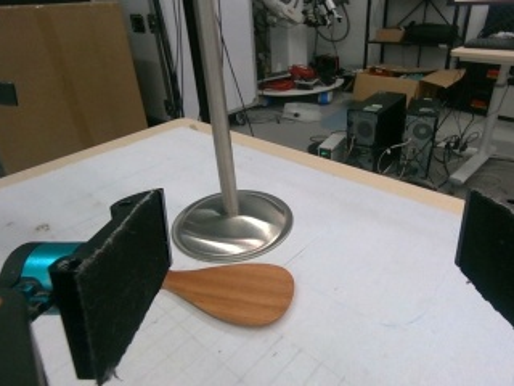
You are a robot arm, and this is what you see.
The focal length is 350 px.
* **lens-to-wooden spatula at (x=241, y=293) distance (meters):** 0.32
